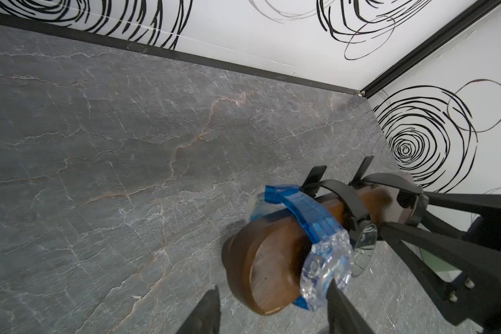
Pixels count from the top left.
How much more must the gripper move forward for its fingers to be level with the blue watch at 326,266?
2.2 cm.

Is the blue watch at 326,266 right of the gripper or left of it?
Right.

